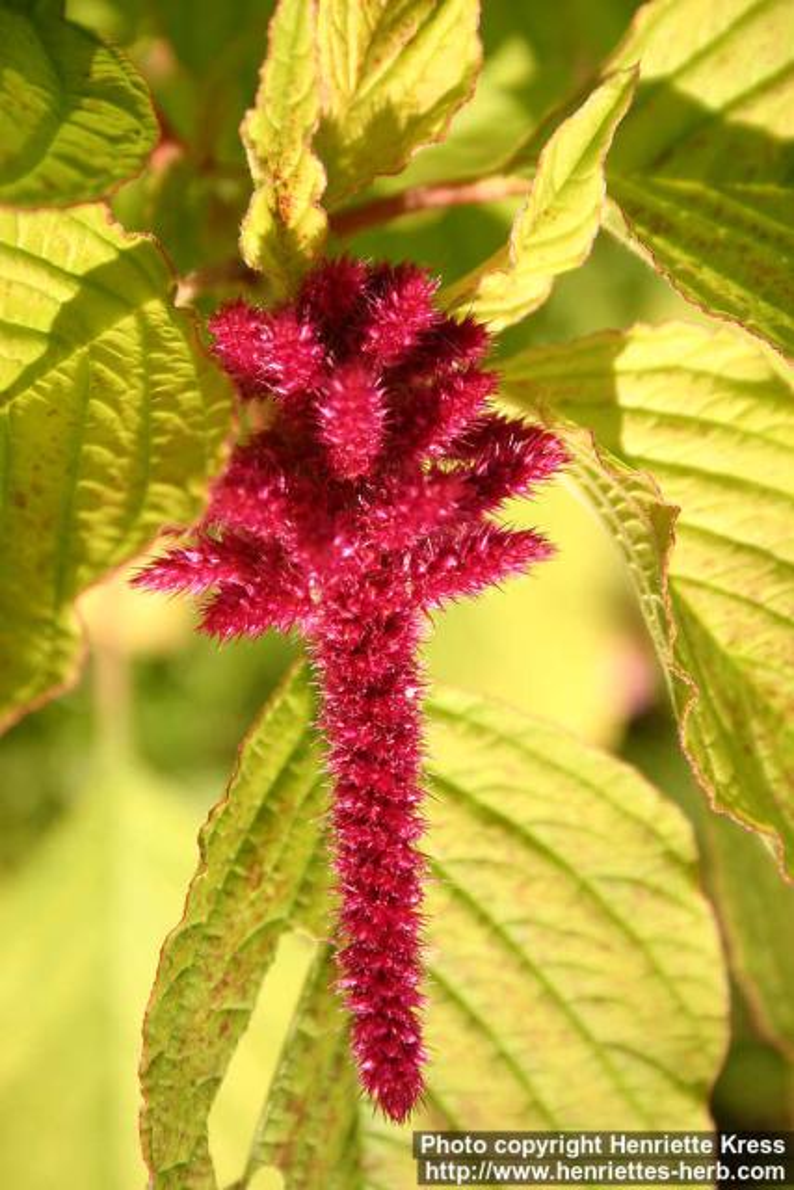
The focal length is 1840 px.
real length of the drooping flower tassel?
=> 13.5 centimeters, roughly.
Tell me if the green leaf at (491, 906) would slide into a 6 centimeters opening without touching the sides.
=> No
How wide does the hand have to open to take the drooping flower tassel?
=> Around 6.3 centimeters across.
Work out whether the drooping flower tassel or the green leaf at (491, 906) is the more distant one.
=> I think the green leaf.
